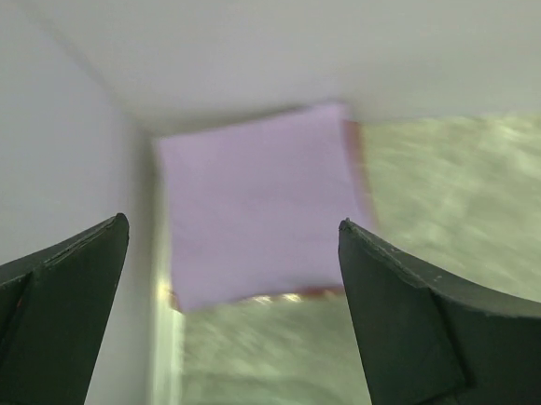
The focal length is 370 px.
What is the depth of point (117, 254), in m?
0.136
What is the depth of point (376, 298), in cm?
10.6
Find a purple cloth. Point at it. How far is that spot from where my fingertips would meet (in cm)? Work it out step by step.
Where the fingertips would meet: at (232, 227), depth ≈ 14.9 cm
Purple cloth: at (261, 191), depth ≈ 46.0 cm
Forward = object depth - fingertip depth = 46.0 - 14.9 = 31.1 cm
Right of the fingertips ≈ 2.5 cm
Down from the fingertips ≈ -0.8 cm
Straight-line distance = √(forward² + right² + down²) = √(31.1² + 2.5² + (-0.8)²) = 31.2 cm
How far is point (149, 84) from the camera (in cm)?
41.5
